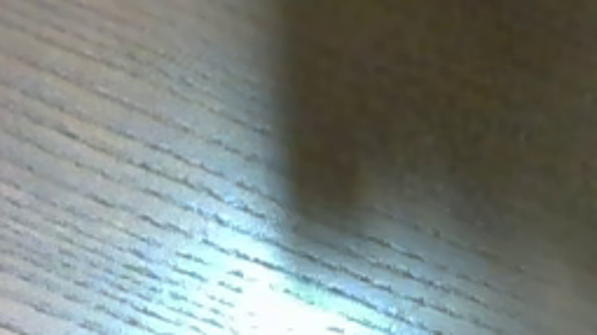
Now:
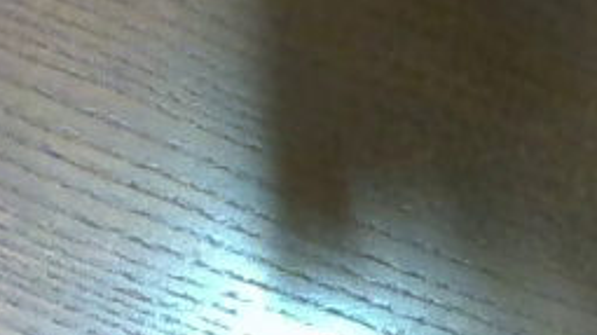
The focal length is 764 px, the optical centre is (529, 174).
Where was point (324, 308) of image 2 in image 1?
[326, 287]
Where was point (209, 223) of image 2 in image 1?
[217, 204]
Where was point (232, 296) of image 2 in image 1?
[238, 274]
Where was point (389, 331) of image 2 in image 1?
[390, 311]
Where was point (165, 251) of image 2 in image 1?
[174, 230]
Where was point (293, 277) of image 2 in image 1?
[298, 257]
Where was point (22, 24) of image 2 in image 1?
[40, 7]
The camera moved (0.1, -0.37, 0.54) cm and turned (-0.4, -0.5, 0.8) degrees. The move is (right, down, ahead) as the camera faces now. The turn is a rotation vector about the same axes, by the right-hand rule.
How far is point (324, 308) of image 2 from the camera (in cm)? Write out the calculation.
Match in image 1: (326, 287)
Lens distortion: small
Corrected for the turn = (326, 287) rotated by (0.4, 0.5, -0.8) degrees = (335, 284)
Shift in y = 284 - 308 = -24 px
Pixels from centre = 284 - 174 = 110 px
Depth = (focal length * move down - pixels from centre * move ahead) / shift = (764 * (-0.37) - 110 * 0.54) / (-24) = (-282.68 - 59.4) / (-24) = -342.08 / (-24) = 14.3 cm
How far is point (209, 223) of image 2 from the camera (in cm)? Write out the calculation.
Match in image 1: (217, 204)
Lens distortion: small
Corrected for the turn = (217, 204) rotated by (0.4, 0.5, -0.8) degrees = (225, 203)
Shift in y = 203 - 223 = -20 px
Pixels from centre = 203 - 174 = 29 px
Depth = (focal length * move down - pixels from centre * move ahead) / shift = (764 * (-0.37) - 29 * 0.54) / (-20) = (-282.68 - 15.66) / (-20) = -298.34 / (-20) = 14.9 cm
